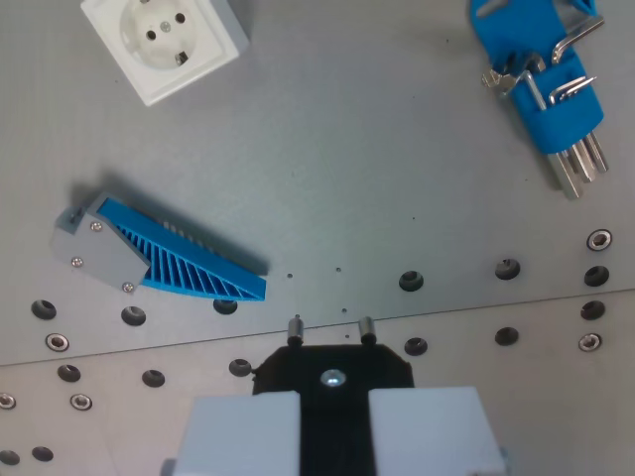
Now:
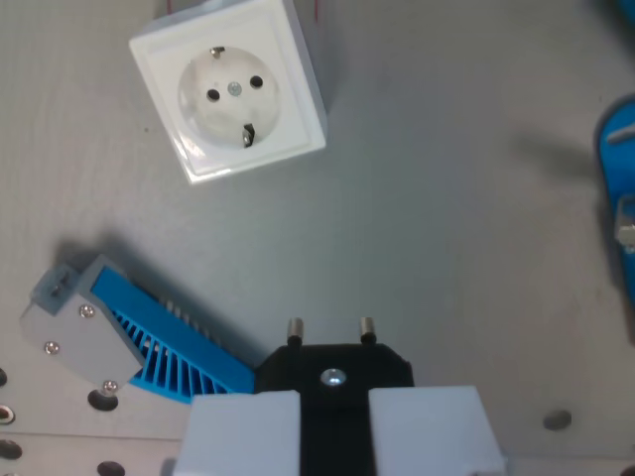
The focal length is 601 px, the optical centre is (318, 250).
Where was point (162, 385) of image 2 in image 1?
[168, 282]
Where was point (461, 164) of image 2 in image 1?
[365, 59]
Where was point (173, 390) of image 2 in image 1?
[178, 286]
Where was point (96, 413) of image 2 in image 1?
[130, 328]
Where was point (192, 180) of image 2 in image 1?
[148, 103]
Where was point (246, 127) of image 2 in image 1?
[180, 54]
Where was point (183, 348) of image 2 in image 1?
[180, 251]
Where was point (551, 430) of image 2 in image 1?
[503, 280]
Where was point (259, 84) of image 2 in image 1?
[182, 19]
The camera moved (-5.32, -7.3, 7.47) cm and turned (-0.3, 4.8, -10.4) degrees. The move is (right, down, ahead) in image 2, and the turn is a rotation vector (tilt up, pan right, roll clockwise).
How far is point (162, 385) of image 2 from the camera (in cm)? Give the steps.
Same point in image 1: (168, 282)
Lens distortion: small
Corrected for the turn = (168, 282) rotated by (0.3, -4.8, 10.4) degrees = (110, 247)
Shift in y = 247 − 385 = -138 px
Pixels from centre = 247 − 250 = -3 px
Depth = (focal length × move down − pixels from centre × move ahead) ÷ shift = (601 × (-7.3) − (-3) × 7.47) ÷ (-138) = (-4387.3 − (-22.41)) ÷ (-138) = -4364.89 ÷ (-138) = 31.6 cm
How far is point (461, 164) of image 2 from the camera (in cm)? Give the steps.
Same point in image 1: (365, 59)
Lens distortion: small
Corrected for the turn = (365, 59) rotated by (0.3, -4.8, 10.4) degrees = (349, 64)
Shift in x = 349 − 461 = -112 px
Pixels from centre = 349 − 318 = 31 px
Depth = (focal length × move right − pixels from centre × move ahead) ÷ shift = (601 × (-5.32) − 31 × 7.47) ÷ (-112) = (-3197.32 − 231.57) ÷ (-112) = -3428.89 ÷ (-112) = 30.6 cm
